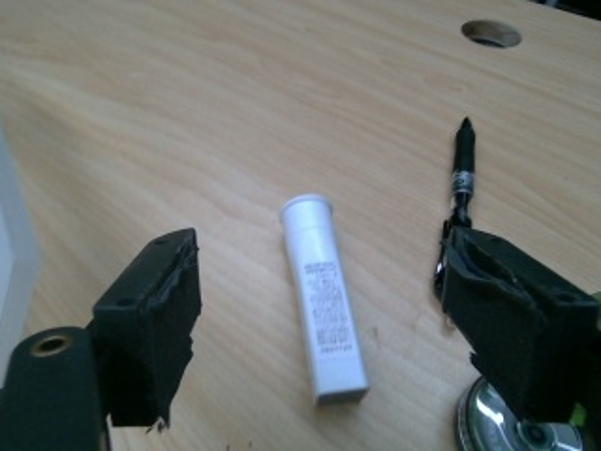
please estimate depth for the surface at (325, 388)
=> 14.4 cm or so.
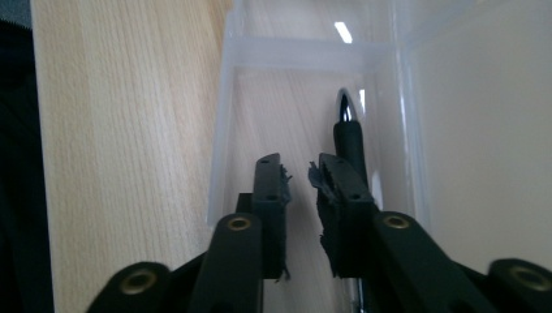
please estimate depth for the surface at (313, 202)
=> 11.3 cm or so.
